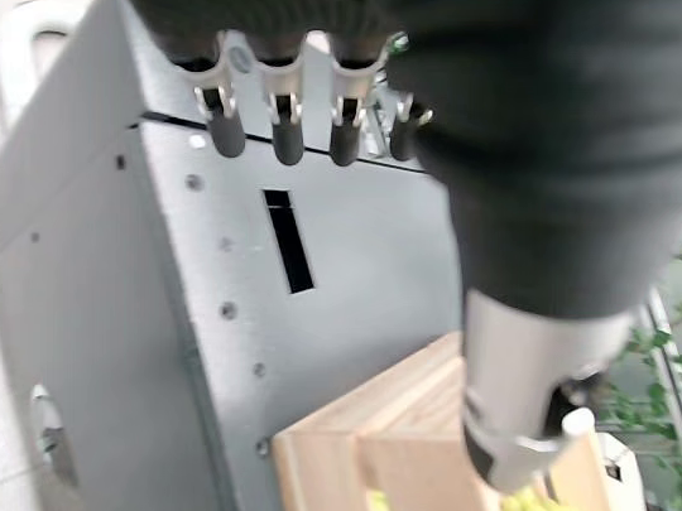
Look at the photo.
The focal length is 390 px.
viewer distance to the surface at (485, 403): 8.3 centimeters
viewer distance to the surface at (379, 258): 48.3 centimeters
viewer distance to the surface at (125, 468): 31.6 centimeters
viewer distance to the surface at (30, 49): 66.6 centimeters
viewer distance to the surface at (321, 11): 7.3 centimeters
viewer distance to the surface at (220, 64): 12.5 centimeters
